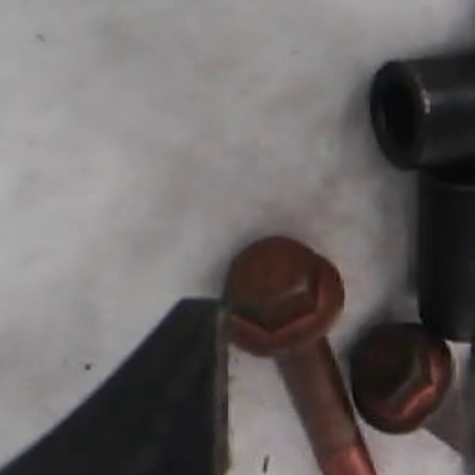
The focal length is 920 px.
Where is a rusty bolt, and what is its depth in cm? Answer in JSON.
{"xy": [401, 367], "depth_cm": 16.3}
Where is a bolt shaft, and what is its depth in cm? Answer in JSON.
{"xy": [309, 371], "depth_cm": 15.8}
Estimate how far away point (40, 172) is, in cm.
13.2
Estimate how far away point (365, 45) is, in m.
0.150
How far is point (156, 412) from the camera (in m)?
0.086
